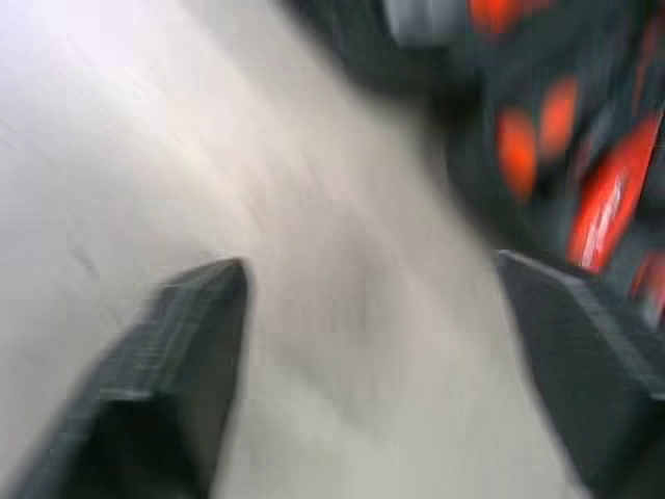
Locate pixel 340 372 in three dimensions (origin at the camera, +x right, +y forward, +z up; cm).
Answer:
(0.2, 11.2, -3.3)

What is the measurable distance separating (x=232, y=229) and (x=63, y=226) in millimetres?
38

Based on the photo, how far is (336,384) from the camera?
111 mm

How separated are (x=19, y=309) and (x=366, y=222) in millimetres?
91

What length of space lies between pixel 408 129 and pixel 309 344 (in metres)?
0.09

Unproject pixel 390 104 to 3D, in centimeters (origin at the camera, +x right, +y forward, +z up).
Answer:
(2.0, 14.6, 5.2)

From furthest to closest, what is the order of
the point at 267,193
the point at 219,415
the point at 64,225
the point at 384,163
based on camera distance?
the point at 384,163 → the point at 267,193 → the point at 64,225 → the point at 219,415

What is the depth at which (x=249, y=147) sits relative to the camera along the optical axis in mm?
118

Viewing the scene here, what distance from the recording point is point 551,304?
7.7 centimetres

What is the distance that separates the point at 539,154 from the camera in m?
0.16

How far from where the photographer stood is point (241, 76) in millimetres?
124

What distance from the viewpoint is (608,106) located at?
192mm

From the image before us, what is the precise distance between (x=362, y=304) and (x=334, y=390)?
26mm

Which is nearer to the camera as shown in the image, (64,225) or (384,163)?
(64,225)

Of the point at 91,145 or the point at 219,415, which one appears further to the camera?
the point at 91,145

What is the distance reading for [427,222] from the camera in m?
0.14

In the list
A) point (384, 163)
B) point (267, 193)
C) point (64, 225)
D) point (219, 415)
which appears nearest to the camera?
point (219, 415)

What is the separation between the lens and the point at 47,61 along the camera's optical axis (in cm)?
10.1

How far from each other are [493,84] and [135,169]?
0.13 meters

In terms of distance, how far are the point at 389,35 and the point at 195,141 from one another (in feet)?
0.26

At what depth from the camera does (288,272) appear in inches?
4.42

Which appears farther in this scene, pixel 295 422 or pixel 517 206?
pixel 517 206

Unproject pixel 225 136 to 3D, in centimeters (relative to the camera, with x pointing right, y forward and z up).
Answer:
(-3.0, 11.6, 3.2)
